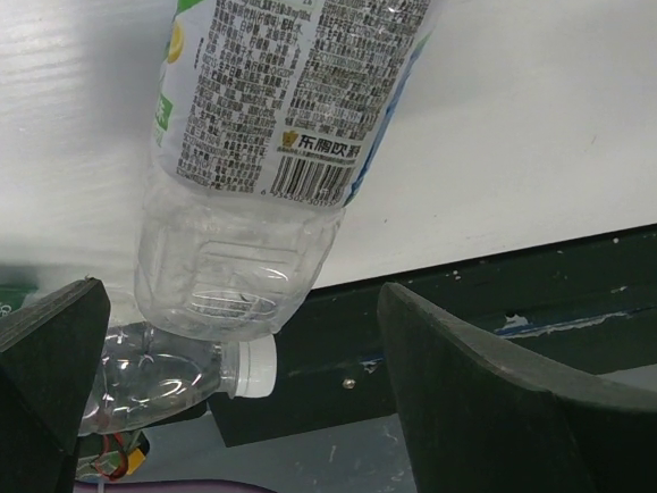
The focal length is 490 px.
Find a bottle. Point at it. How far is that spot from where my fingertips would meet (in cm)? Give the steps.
Where the fingertips would meet: pixel (240, 291), depth ≈ 14.9 cm
Bottle: pixel (301, 31), depth ≈ 10.7 cm
Forward = object depth - fingertip depth = 10.7 - 14.9 = -4.2 cm
Right of the fingertips ≈ 1.4 cm
Down from the fingertips ≈ -6.1 cm
Total distance = sqrt(forward^2 + right^2 + down^2) = sqrt((-4.2)^2 + 1.4^2 + (-6.1)^2) = 7.5 cm
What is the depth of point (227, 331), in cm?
17.3
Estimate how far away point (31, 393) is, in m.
0.10
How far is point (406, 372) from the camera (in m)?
0.12
